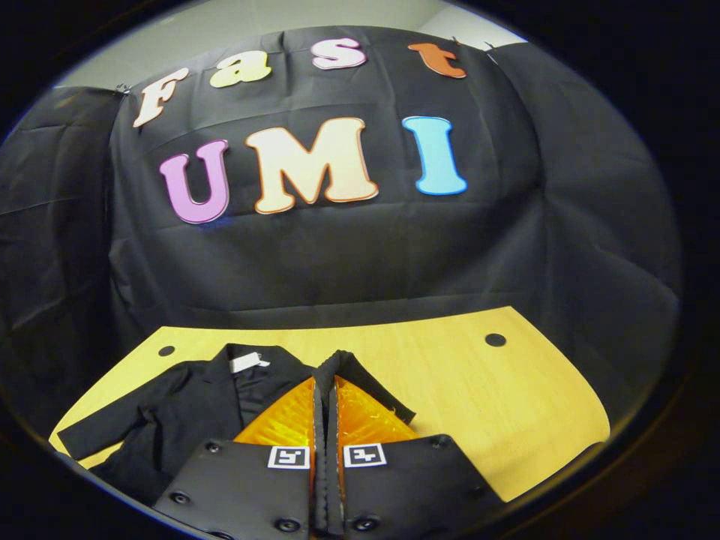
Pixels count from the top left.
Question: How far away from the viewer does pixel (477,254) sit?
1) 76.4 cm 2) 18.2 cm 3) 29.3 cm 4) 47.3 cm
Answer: 1)

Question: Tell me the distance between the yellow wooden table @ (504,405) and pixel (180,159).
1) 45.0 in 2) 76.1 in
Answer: 1)

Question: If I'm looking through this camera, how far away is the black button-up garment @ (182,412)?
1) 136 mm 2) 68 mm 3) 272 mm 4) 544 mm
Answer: 3)

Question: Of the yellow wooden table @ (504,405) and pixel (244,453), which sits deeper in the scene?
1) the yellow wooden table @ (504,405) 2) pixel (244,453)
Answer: 1)

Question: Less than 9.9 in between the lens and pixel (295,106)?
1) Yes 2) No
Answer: 2)

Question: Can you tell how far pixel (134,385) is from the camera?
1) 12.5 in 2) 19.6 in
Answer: 1)

